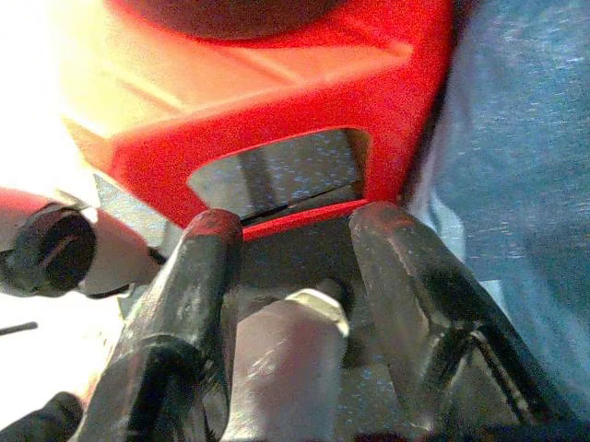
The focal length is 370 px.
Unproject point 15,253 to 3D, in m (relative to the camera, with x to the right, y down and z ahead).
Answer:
(-0.213, 0.029, 0.283)

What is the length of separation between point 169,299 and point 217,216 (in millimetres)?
26

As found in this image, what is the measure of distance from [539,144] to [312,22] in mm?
156

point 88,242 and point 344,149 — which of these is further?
point 344,149

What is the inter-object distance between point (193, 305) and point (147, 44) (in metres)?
0.26

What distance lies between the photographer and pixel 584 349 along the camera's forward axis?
0.16 metres

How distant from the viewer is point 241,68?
25.0 centimetres

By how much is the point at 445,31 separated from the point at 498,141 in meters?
0.09

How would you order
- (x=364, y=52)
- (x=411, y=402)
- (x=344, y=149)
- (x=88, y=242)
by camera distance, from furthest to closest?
(x=344, y=149) → (x=88, y=242) → (x=364, y=52) → (x=411, y=402)

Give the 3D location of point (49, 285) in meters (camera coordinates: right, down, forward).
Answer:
(-0.200, 0.057, 0.303)

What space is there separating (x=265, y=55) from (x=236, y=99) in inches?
1.41

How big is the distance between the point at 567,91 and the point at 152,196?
0.29m

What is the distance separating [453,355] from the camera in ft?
0.20

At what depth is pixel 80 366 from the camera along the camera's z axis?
72.2 centimetres

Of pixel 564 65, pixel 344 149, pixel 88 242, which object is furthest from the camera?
pixel 344 149

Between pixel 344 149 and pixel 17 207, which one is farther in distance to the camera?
pixel 344 149

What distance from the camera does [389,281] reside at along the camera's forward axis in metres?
0.07

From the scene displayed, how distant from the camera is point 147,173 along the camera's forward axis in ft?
0.93

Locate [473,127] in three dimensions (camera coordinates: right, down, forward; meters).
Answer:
(0.109, -0.054, 0.227)

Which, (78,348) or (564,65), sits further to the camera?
(78,348)

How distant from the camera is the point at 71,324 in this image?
746 mm

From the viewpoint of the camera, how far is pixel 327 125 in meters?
0.29

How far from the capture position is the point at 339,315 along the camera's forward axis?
32.2 cm
